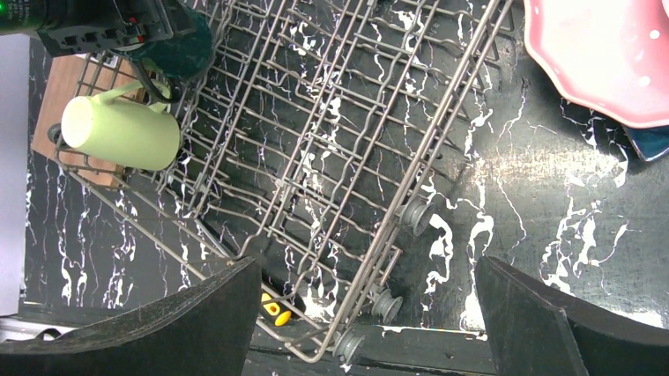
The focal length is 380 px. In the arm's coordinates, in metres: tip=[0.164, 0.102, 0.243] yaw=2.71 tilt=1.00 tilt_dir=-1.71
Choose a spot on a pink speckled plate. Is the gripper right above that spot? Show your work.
Pink speckled plate: at (629, 66)
Spot straight below the gripper: (463, 248)
Gap right in the image ≈ 0.133 m
Gap up in the image ≈ 0.136 m
Image right, in the arm's axes = (cos(yaw), sin(yaw)) = (cos(2.71), sin(2.71)) = (-0.908, 0.418)
Image up, in the arm's axes = (-sin(yaw), cos(yaw)) = (-0.418, -0.908)
Move = gap right × image right + gap up × image up = 0.133 × (-0.908, 0.418) + 0.136 × (-0.418, -0.908) = (-0.178, -0.068) m
Goal = tip + move = (0.164, 0.102) + (-0.178, -0.068) = (-0.014, 0.034) m
Distance to move = √((-0.178)² + (-0.068)²) = 0.191 m
Lined up (within 0.02 m)? 0.191 ≥ 0.02, so no
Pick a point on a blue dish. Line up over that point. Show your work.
Blue dish: at (663, 141)
Spot straight below the gripper: (463, 248)
Gap right in the image ≈ 0.154 m
Gap up in the image ≈ 0.080 m
Image right, in the arm's axes = (cos(yaw), sin(yaw)) = (cos(2.71), sin(2.71)) = (-0.908, 0.418)
Image up, in the arm's axes = (-sin(yaw), cos(yaw)) = (-0.418, -0.908)
Move = gap right × image right + gap up × image up = 0.154 × (-0.908, 0.418) + 0.080 × (-0.418, -0.908) = (-0.173, -0.008) m
Goal = tip + move = (0.164, 0.102) + (-0.173, -0.008) = (-0.009, 0.094) m
Distance to move = √((-0.173)² + (-0.008)²) = 0.173 m
Lined up before moving (within 0.02 m)? 0.173 ≥ 0.02, so no
